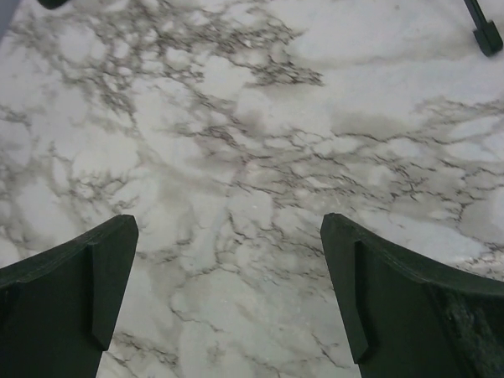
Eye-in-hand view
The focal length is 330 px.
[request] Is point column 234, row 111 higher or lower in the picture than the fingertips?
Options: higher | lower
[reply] higher
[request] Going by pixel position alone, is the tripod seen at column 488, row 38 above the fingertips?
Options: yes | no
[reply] yes
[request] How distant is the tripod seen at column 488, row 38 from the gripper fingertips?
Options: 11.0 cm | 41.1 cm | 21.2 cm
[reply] 21.2 cm
